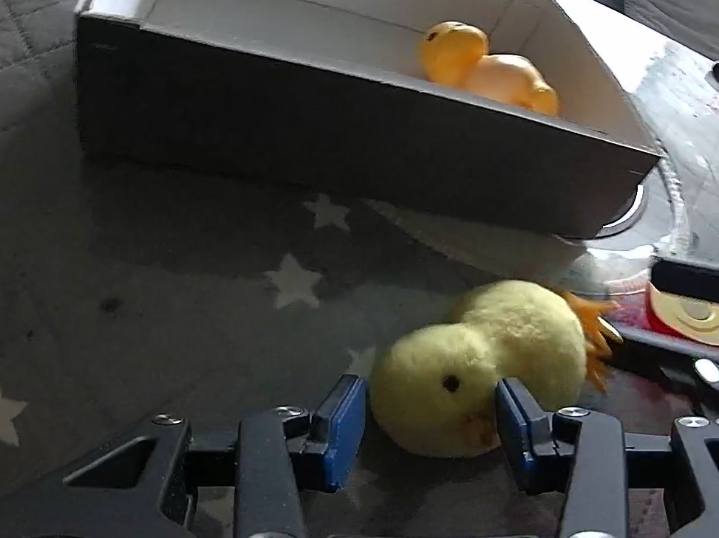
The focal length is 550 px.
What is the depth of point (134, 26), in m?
0.164
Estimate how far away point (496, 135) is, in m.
0.234
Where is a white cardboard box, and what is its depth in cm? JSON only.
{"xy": [278, 12], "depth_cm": 33.0}
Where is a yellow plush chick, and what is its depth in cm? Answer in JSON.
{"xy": [434, 381], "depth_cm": 15.3}
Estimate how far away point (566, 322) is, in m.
0.168
